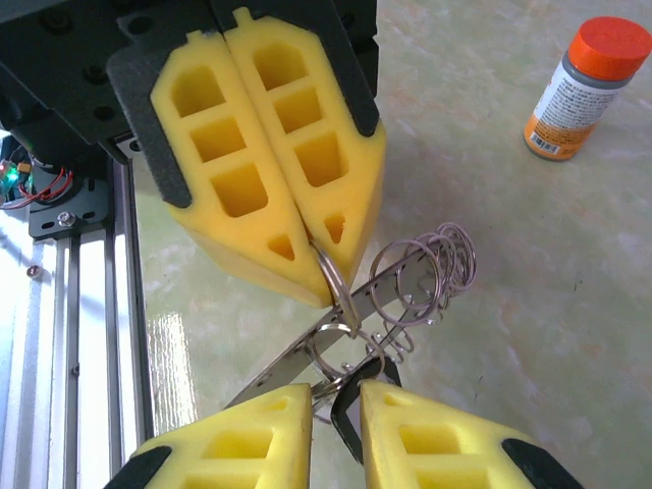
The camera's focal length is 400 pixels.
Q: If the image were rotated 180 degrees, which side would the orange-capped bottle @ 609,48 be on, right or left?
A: left
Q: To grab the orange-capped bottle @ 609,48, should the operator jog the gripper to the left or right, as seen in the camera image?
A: right
